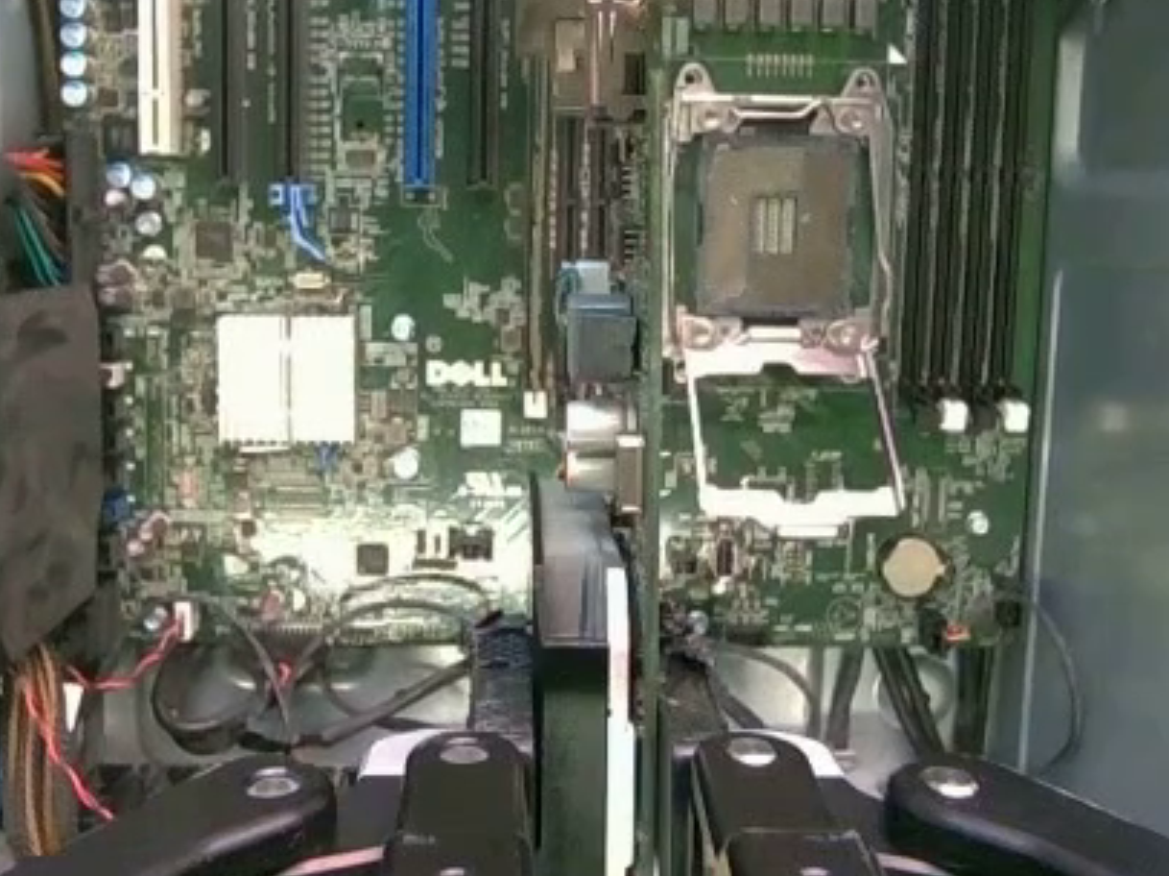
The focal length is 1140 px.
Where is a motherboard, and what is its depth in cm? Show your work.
Position in the image: (505, 309)
Opposite edges: (93, 168), (1043, 168)
Size in the image = 1043 − 93 = 950 px
Actual size ≈ 30.7 cm
Depth = focal length × actual size ÷ size in the image = 1140 × 30.7 ÷ 950 = 36.8 cm
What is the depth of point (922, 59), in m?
0.366
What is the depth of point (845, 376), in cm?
37.2
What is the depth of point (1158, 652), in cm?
30.2
